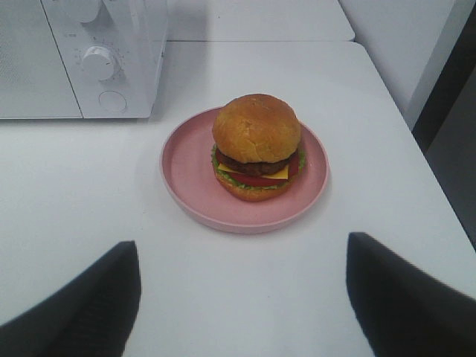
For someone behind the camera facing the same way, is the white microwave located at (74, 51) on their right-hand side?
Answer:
no
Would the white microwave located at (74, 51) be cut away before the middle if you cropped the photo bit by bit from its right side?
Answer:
no
